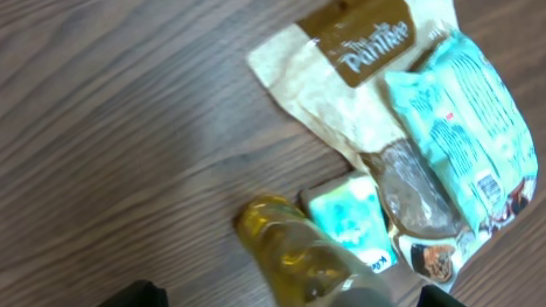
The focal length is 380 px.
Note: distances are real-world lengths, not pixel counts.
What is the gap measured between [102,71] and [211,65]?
69mm

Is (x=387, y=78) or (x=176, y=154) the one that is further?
(x=176, y=154)

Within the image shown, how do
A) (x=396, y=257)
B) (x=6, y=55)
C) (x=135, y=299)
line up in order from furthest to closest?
(x=396, y=257)
(x=6, y=55)
(x=135, y=299)

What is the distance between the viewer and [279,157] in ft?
0.902

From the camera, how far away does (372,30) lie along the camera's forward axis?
0.255 meters

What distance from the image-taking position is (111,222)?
25.3cm

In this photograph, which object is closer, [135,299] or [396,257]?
[135,299]

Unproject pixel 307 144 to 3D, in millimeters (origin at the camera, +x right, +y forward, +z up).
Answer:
(25, 279, 7)

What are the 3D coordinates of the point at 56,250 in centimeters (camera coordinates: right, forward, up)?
(-14.0, 24.7, -6.3)

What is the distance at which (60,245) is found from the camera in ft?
0.810

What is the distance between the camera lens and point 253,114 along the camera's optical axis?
0.882 ft

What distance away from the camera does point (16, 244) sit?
0.241m

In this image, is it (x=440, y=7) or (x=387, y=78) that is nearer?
(x=387, y=78)

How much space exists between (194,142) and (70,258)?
110 millimetres

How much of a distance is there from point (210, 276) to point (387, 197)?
0.456 ft

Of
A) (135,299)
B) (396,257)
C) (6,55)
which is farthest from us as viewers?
(396,257)

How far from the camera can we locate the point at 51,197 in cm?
24.4

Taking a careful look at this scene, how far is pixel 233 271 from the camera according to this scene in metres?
0.273

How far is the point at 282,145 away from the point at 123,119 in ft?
0.356

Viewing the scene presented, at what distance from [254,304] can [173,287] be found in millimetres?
61

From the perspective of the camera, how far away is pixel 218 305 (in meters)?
0.272

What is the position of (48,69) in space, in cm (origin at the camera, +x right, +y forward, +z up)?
(-13.8, 24.0, 5.2)

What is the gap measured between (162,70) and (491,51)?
261 mm
